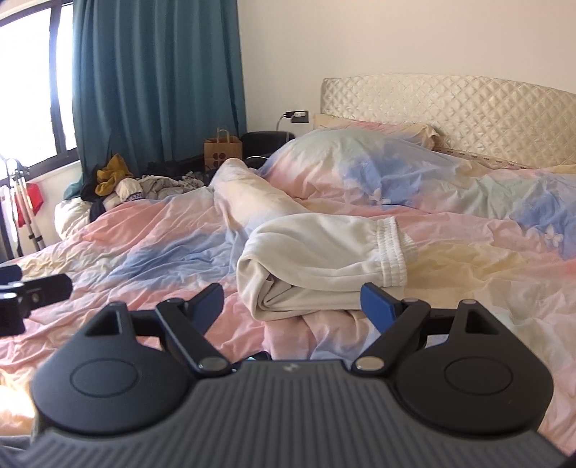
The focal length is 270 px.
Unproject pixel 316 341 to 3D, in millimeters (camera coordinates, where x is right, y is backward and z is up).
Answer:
(35, -382, -178)

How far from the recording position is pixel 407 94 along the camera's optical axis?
1.199 m

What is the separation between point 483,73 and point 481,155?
43.1 centimetres

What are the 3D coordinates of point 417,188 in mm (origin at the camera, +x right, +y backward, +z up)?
(366, -723, 105)

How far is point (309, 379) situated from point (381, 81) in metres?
1.553

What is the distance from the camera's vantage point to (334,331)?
0.386 m

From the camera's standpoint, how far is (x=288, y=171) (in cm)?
94.0

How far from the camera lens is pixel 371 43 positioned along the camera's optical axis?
127.1 cm

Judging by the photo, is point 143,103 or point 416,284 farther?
point 143,103

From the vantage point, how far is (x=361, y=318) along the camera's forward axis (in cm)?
40.1

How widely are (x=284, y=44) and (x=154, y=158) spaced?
4.116 feet

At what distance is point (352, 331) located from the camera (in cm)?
38.7

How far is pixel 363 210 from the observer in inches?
30.00

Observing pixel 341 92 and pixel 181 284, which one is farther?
pixel 341 92

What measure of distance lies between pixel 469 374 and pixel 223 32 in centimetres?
241.0

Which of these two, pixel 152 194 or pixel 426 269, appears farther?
pixel 152 194

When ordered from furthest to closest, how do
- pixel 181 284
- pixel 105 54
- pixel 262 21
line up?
pixel 262 21 > pixel 105 54 > pixel 181 284

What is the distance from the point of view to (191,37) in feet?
5.207

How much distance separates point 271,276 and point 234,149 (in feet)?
5.014

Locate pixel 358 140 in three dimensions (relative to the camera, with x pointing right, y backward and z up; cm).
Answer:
(21.1, -82.5, 27.4)

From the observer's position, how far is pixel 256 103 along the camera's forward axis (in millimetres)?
2005

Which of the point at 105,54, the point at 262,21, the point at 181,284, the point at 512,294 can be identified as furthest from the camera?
the point at 262,21

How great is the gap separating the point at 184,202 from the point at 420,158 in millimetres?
823
